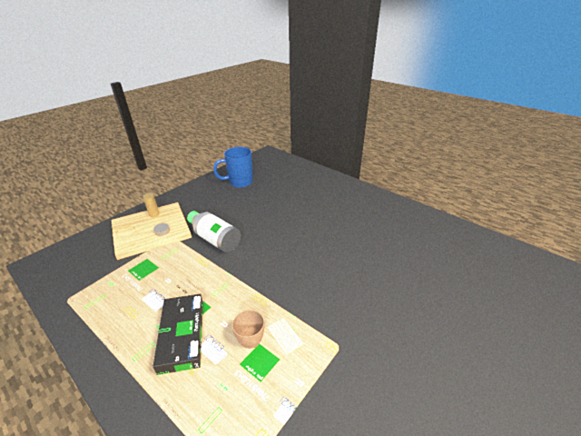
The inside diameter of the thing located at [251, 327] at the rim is 5.2 centimeters.
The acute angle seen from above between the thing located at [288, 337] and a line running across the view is 57 degrees.
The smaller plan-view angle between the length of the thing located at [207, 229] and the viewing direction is 49 degrees.
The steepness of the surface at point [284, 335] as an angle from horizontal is 0 degrees.
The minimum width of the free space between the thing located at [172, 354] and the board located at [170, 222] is 19.4 centimeters.
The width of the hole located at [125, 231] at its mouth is 4.5 centimeters.
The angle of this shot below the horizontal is 37 degrees.
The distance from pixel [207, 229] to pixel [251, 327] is 26.5 centimeters.
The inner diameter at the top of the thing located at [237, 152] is 7.5 centimeters.
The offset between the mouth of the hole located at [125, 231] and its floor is 0.5 centimeters.
